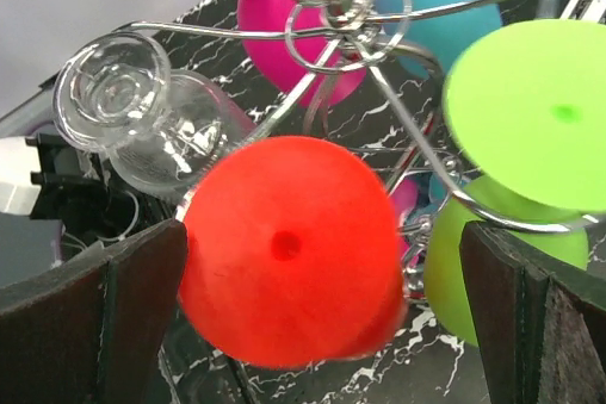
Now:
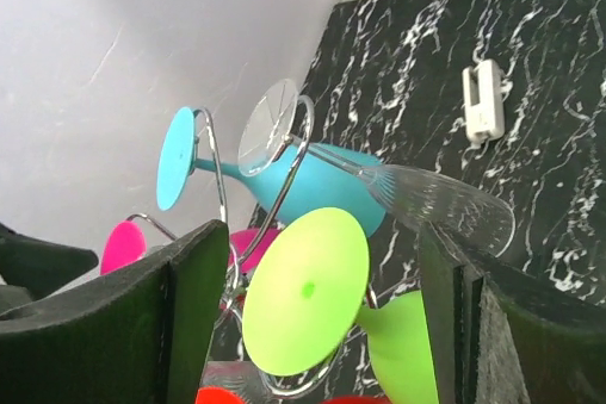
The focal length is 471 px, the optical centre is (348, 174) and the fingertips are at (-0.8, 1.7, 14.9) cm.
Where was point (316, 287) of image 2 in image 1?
[582, 117]
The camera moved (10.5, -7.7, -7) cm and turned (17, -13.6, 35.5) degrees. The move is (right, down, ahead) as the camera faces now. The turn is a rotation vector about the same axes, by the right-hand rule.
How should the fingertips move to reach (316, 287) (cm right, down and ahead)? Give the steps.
Match in image 1: (582, 117)
Lens distortion: small
With the camera's turn undone = (582, 117) rotated by (-17, 13.6, -35.5) degrees = (676, 75)
Shift in x = 676 − 316 = 360 px
Pixels from centre = 676 − 348 = 328 px
Depth = (focal length × move right − pixels from centre × move ahead) / shift = (471 × 10.5 − 328 × (-7)) / 360 = (4945.5 − (-2296)) / 360 = 7241.5 / 360 = 20.1 cm
Right of the camera = (x − centre x) × depth / focal length = (316 − 348) × 20.1 / 471 = -1.4 cm
Down from the camera = (y − centre y) × depth / focal length = (287 − 174) × 20.1 / 471 = 4.8 cm
Offset = (right, down, depth) − fingertips = (-1.4, 4.8, 20.1) − (-0.8, 1.7, 14.9) = (-0.6, 3.1, 5.2) cm
Is that point where the fingertips would close? no
